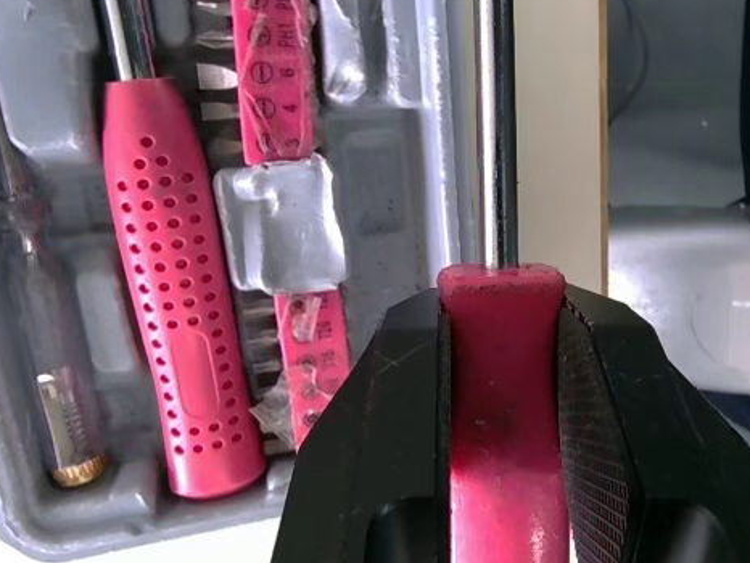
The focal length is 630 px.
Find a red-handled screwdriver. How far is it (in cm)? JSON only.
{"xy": [155, 166], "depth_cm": 13.6}
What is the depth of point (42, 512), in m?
0.142
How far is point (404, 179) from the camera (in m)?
0.161
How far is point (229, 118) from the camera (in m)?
0.143
